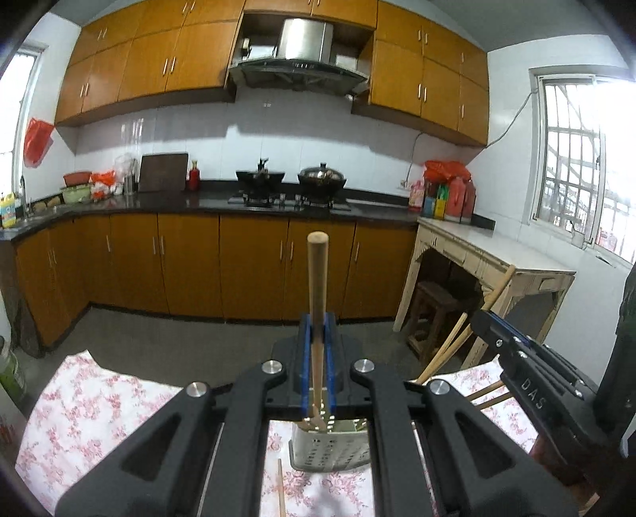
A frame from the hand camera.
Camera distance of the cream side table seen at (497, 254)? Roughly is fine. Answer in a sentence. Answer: The z-distance from the camera to the cream side table seen at (497, 254) is 3 ft.
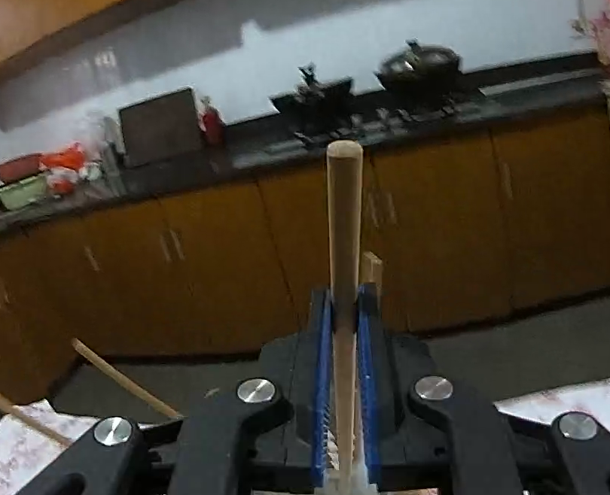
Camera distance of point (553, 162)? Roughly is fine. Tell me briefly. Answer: The z-distance from the camera to point (553, 162) is 4 ft.
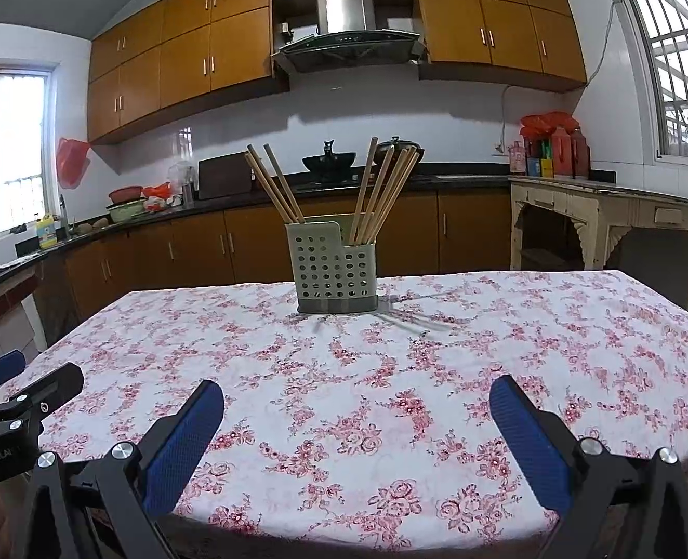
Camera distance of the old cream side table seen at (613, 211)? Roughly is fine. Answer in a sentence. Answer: The z-distance from the camera to the old cream side table seen at (613, 211) is 2 ft.
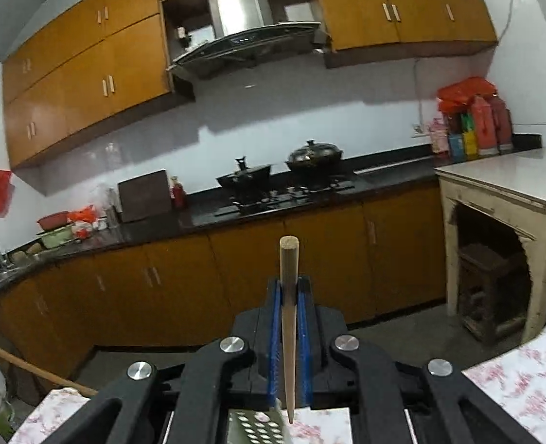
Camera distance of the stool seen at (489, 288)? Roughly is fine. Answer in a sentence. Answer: The z-distance from the camera to the stool seen at (489, 288) is 3 ft.
